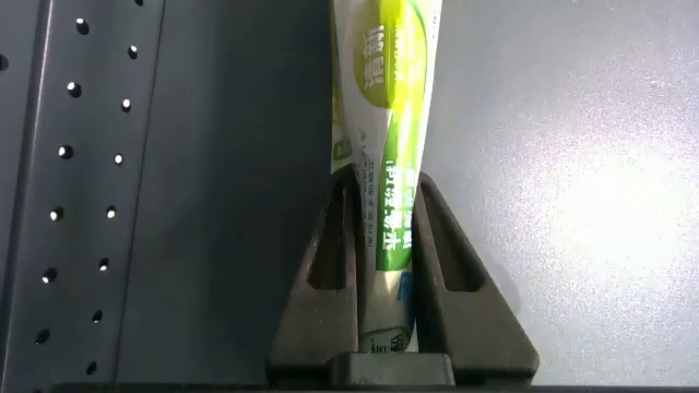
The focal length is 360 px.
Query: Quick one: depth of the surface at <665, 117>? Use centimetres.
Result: About 13.4 centimetres
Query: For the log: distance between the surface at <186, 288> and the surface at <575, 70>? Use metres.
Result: About 0.190 metres
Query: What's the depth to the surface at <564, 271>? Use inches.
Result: About 5.4 inches
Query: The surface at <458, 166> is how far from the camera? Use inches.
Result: About 5.8 inches
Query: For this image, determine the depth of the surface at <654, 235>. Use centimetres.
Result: About 13.2 centimetres
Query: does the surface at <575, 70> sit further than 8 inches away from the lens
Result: No
